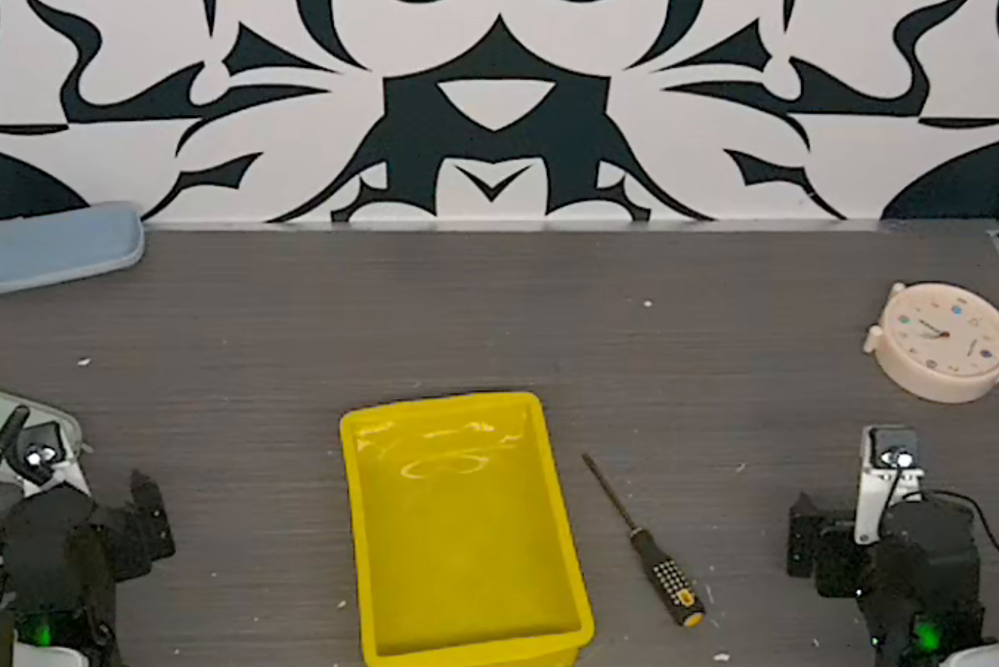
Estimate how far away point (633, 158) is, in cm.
121.9
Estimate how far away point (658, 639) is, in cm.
93.8
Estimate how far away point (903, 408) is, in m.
1.092
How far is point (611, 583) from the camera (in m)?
0.971
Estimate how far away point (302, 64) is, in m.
1.118
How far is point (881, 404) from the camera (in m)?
1.097
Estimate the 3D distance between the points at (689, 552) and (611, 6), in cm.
52.0
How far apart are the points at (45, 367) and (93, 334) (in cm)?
6.1
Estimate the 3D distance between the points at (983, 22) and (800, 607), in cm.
60.3
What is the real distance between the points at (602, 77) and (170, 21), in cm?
43.3
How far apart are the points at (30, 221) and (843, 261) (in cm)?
89.6
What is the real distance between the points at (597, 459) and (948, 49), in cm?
54.0
